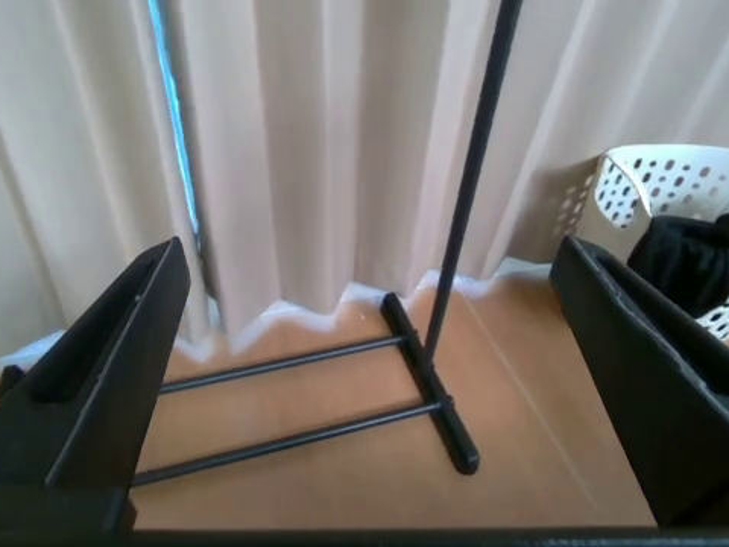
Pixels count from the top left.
How far away does the surface at (504, 347) sit from the point where this was shot? A rough figure will do.
~42 inches
How far away does the surface at (690, 67) sit from the point where this was shot? A rough figure will do.
~38 inches
How far away does the surface at (22, 195) sit from the point where this was shot? A rough figure will do.
~27 inches
